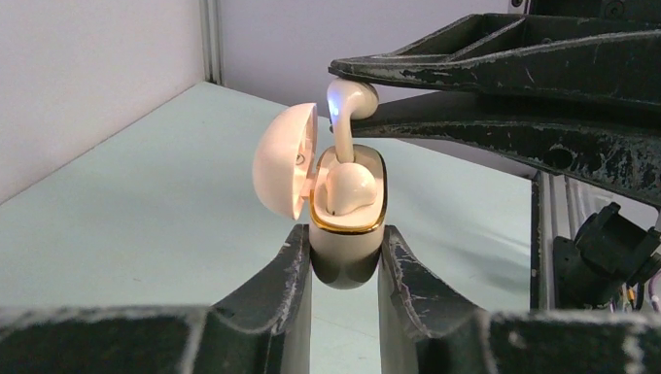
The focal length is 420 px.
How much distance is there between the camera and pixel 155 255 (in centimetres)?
54.3

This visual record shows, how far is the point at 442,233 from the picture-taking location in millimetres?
627

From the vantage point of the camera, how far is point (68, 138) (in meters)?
0.658

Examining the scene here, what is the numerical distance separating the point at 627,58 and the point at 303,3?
2.504ft

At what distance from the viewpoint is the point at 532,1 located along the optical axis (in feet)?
0.556

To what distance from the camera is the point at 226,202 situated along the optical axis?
24.87 inches

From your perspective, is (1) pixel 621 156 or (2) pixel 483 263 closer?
(1) pixel 621 156

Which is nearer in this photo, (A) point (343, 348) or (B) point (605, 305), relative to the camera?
(A) point (343, 348)

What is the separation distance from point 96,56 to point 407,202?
1.757 ft

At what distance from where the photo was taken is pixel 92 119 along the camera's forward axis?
2.265 ft

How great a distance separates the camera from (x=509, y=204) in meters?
0.696

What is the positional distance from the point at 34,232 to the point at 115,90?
27.3 cm

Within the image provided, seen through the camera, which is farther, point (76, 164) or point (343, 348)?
point (76, 164)

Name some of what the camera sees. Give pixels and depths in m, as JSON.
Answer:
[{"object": "charging case", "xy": [346, 257], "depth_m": 0.119}]

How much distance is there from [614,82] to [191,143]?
70.0 centimetres

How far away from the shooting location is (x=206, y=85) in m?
0.898

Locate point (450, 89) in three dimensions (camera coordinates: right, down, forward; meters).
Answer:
(0.041, -0.033, 0.141)

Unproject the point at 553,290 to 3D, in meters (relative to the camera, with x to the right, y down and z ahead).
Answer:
(0.305, 0.142, 0.554)
